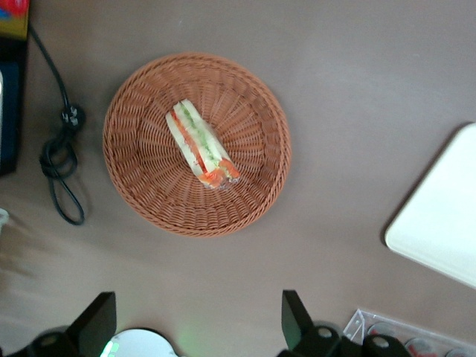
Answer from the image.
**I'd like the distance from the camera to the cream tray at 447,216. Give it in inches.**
about 21.1 inches

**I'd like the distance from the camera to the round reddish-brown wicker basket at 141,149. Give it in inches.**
about 19.3 inches

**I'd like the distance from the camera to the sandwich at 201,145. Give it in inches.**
about 17.0 inches

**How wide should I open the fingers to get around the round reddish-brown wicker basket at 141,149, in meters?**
about 0.298 meters

